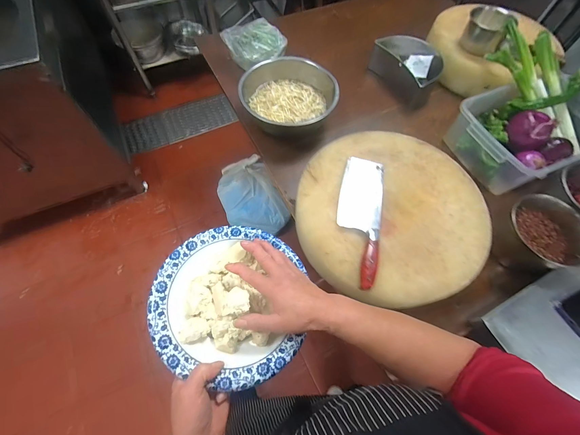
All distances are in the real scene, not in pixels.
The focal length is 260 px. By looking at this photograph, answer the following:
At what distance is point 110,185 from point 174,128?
554 millimetres

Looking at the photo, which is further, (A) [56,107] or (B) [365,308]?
(A) [56,107]

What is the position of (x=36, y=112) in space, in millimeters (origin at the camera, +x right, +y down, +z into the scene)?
(-1036, -430, 1071)

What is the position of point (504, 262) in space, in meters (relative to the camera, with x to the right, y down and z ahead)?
(0.488, 0.101, 0.594)

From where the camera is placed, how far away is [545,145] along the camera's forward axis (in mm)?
691

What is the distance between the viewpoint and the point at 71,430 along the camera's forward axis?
3.184 ft

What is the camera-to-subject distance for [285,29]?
111.7cm

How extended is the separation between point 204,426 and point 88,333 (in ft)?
3.969

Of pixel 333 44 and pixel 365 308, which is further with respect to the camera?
pixel 333 44

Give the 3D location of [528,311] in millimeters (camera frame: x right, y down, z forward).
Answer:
(443, 174, 487)

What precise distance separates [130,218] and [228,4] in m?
1.586

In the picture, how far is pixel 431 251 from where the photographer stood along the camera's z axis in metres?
0.525

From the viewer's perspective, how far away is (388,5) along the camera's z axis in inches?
46.80

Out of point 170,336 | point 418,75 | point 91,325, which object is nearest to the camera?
point 170,336

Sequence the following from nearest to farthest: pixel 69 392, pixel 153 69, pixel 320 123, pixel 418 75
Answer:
pixel 320 123, pixel 418 75, pixel 69 392, pixel 153 69

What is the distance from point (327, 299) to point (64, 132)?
1.415 m

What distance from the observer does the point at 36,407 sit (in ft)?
3.188

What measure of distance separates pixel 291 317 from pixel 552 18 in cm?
194.6

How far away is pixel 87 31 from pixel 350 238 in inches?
80.74

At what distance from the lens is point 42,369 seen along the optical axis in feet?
3.474

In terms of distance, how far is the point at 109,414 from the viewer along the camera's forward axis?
1039 millimetres

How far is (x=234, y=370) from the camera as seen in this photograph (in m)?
0.322
